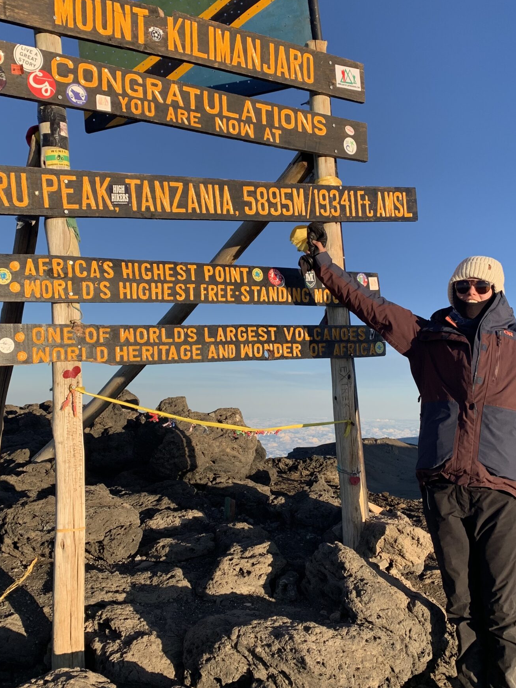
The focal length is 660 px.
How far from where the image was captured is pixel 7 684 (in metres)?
4.27

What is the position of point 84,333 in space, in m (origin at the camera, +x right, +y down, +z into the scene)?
(-1.14, -0.07, 4.34)

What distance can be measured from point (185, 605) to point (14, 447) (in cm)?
506

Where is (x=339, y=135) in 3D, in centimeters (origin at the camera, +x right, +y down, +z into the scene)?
(69, -176, 555)

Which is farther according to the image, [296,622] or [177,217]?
[177,217]

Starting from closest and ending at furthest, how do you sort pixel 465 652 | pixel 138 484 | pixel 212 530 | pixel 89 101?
pixel 465 652 → pixel 89 101 → pixel 212 530 → pixel 138 484

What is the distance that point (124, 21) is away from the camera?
461cm

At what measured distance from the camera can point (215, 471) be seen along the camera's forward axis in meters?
7.97

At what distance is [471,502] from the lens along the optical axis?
380cm

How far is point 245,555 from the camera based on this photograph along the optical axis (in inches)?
192

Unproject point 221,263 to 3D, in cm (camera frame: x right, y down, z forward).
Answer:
(-28, -61, 504)

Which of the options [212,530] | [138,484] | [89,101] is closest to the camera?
[89,101]

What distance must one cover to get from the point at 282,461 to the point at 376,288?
5269 mm

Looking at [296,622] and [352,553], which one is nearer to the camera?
[296,622]

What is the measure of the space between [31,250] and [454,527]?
3.63m

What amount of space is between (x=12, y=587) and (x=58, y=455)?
3.95ft

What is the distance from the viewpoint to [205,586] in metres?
4.69

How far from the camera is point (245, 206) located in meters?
4.98

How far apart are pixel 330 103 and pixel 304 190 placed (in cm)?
95

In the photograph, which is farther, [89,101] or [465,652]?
[89,101]

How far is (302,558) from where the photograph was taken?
522 cm

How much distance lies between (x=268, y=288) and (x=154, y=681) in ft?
9.17

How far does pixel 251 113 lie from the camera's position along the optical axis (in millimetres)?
5105
